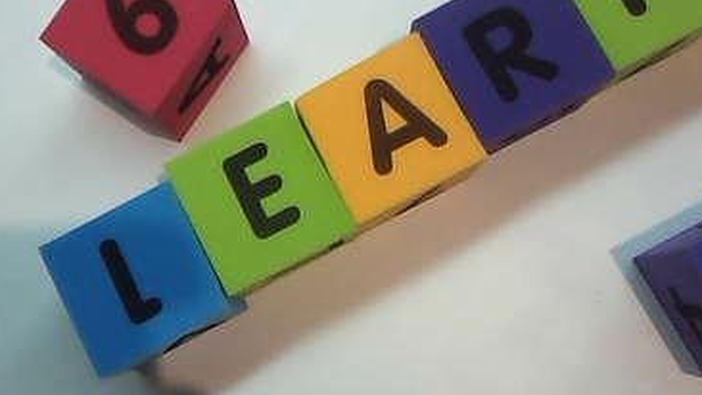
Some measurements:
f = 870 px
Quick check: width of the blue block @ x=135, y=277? 5.0 centimetres
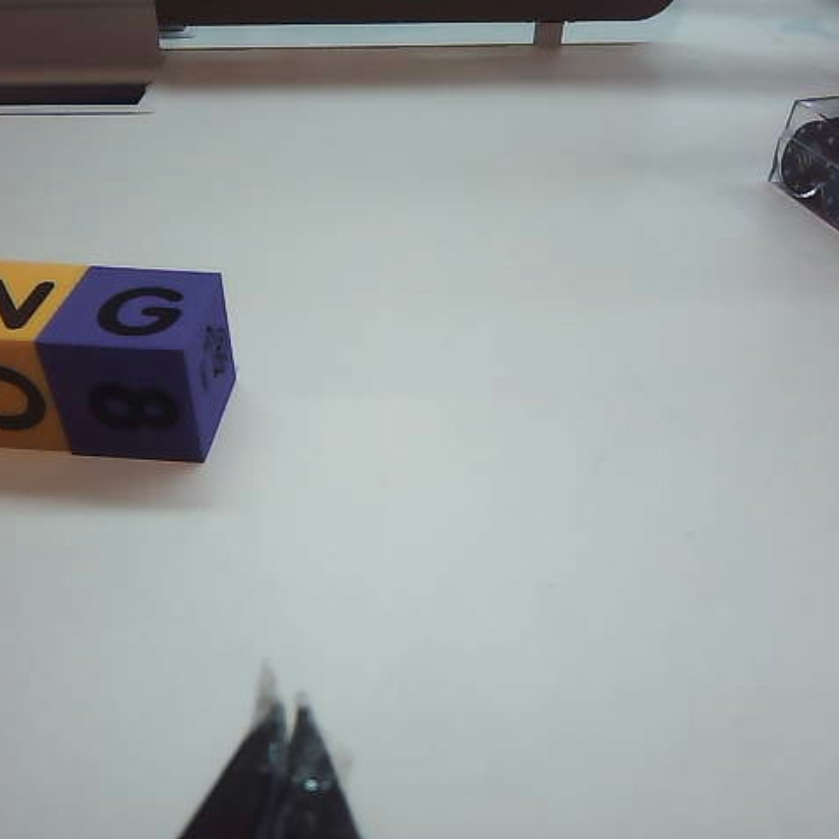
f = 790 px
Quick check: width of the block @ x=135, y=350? 7.5 centimetres
